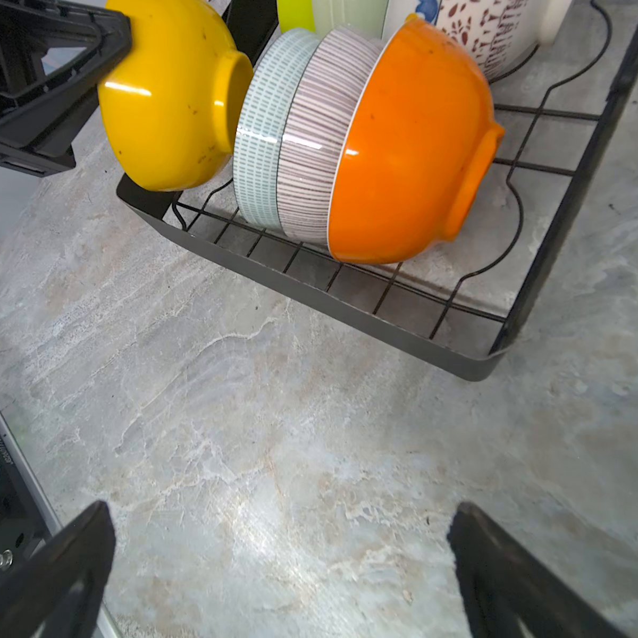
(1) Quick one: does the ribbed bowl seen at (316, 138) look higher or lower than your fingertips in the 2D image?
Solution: Higher
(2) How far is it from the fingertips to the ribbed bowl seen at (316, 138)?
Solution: Approximately 6.3 in
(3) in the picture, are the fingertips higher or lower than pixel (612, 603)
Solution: Higher
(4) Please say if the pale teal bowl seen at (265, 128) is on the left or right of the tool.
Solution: Left
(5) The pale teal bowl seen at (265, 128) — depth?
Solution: Approximately 7.5 in
